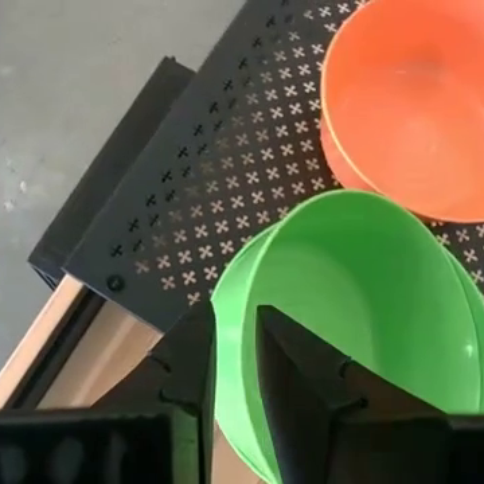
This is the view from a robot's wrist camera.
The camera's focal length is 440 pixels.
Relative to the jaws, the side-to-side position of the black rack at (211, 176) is 5 mm to the left.
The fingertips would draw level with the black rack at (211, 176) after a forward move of 140 mm.
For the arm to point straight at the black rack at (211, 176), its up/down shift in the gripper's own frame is 10 mm up.
